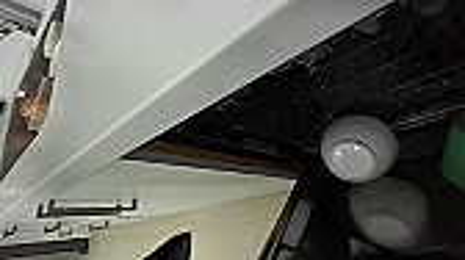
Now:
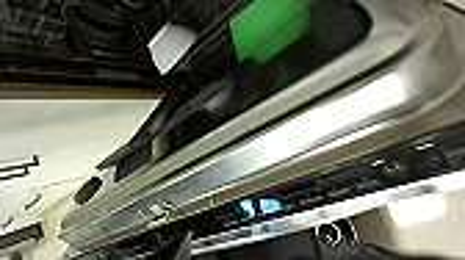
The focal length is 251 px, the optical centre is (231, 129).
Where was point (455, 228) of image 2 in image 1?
out of view
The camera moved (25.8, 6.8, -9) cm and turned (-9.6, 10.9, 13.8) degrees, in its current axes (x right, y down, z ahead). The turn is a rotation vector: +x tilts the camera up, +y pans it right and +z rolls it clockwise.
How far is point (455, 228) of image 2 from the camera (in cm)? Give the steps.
In image 1: out of view, so can't triangulate
Depth ≈ 65.7 cm
